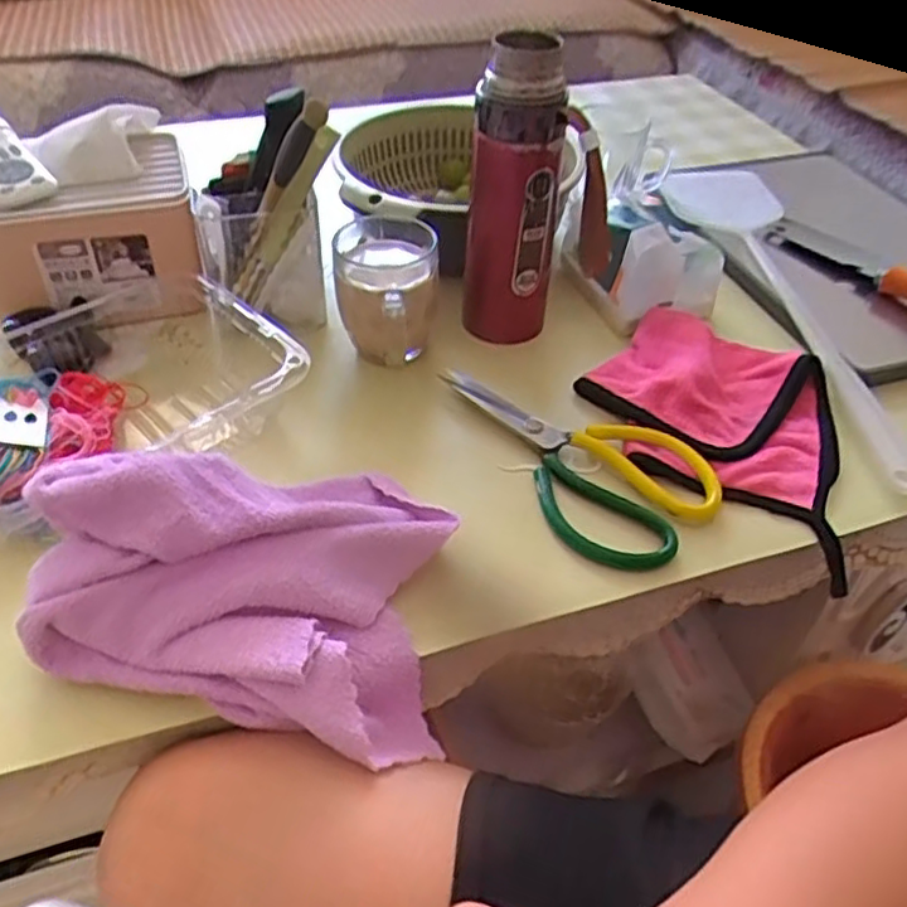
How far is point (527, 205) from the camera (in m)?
0.529
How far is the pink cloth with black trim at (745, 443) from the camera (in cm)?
54.4
